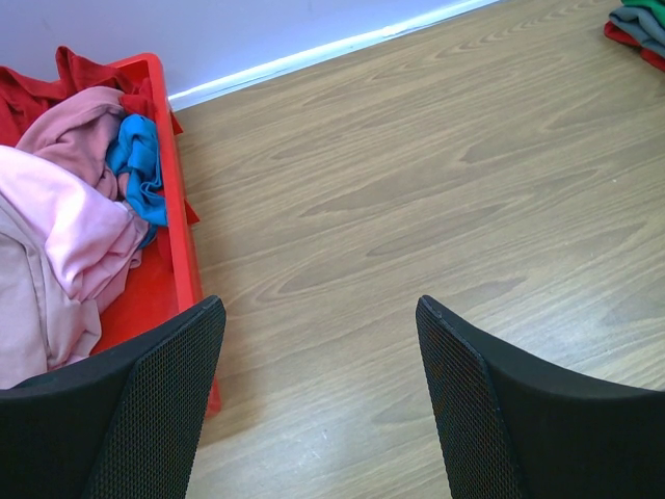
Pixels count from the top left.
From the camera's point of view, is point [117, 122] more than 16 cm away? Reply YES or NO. YES.
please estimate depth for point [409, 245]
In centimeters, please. 41
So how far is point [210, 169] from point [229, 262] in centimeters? 13
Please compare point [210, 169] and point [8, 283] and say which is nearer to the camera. point [8, 283]
